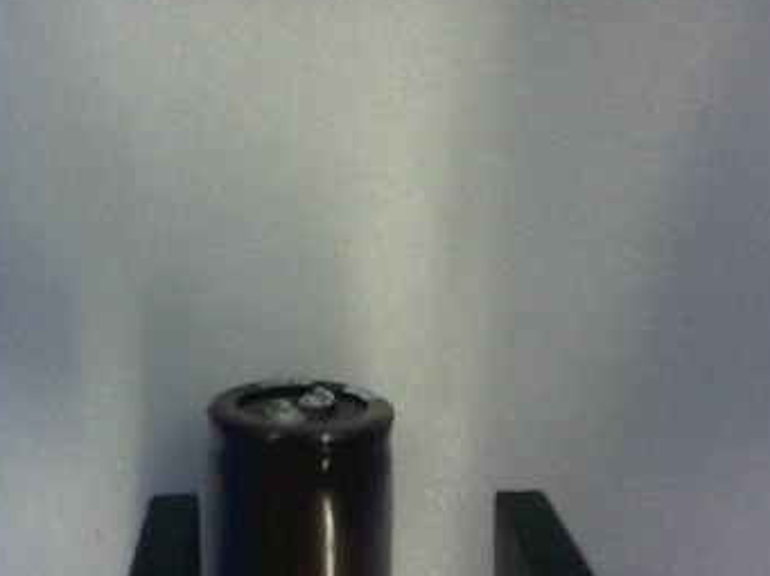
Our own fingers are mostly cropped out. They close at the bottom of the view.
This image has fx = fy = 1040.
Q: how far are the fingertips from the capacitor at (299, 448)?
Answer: 1.7 cm
